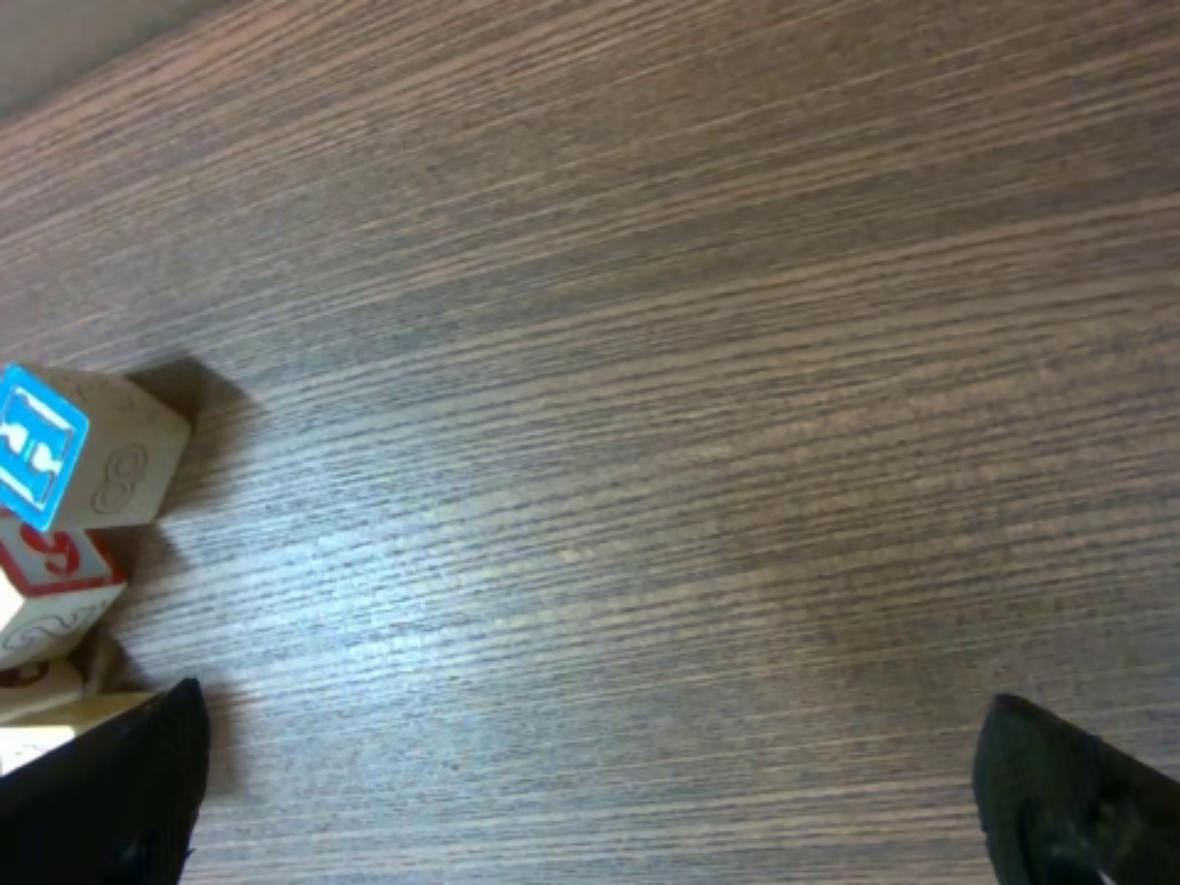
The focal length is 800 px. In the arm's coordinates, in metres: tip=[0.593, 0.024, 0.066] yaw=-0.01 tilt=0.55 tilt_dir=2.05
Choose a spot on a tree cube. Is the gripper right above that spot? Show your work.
Tree cube: at (84, 441)
Going straight down, the gripper lands at: (690, 625)
Error right in the image ≈ -0.132 m
Error up in the image ≈ 0.039 m
Image right, in the arm's axes = (cos(yaw), sin(yaw)) = (cos(-0.01), sin(-0.01)) = (1.000, -0.010)
Image up, in the arm's axes = (-sin(yaw), cos(yaw)) = (0.010, 1.000)
Move = error right × image right + error up × image up = -0.132 × (1.000, -0.010) + 0.039 × (0.010, 1.000) = (-0.132, 0.040) m
New position = tip + move = (0.593, 0.024) + (-0.132, 0.040) = (0.461, 0.064) m
Distance to move = √((-0.132)² + 0.040²) = 0.138 m
Lined up (within 0.02 m)? 0.138 ≥ 0.02, so no
